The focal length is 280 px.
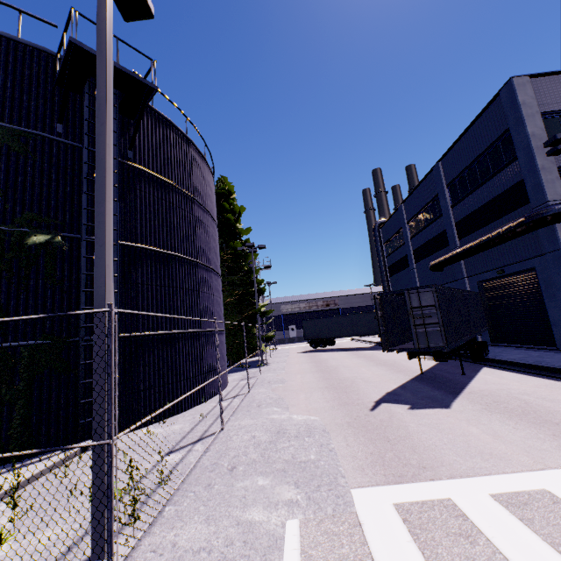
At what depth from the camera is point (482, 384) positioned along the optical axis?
10234 mm

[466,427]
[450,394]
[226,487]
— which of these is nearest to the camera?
[226,487]

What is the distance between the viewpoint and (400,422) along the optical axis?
735cm

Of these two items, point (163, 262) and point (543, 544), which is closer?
point (543, 544)

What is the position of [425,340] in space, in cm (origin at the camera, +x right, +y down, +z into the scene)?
(524, 217, 1012)

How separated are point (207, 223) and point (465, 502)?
13.6m

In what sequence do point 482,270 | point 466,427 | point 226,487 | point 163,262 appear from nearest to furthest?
point 226,487, point 466,427, point 163,262, point 482,270

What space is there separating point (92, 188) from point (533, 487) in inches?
499

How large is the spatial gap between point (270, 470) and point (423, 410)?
16.8ft

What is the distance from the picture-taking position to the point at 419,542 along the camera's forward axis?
3.41 metres

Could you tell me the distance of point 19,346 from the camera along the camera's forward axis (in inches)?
286

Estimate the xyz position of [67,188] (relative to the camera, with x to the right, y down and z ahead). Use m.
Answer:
(-6.59, -2.83, 8.66)

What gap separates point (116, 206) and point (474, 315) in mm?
17668

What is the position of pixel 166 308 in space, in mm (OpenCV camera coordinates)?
(-4268, 1038, 10547)

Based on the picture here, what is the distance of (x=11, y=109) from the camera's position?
8203 millimetres

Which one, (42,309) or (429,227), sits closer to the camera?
(42,309)

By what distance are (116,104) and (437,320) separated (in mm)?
13884

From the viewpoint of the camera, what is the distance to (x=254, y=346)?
2508 cm

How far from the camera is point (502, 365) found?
12.9 meters

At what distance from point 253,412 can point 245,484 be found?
4.54 meters

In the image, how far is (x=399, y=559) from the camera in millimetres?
3193

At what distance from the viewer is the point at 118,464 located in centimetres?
637

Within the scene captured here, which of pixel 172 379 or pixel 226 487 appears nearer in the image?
pixel 226 487
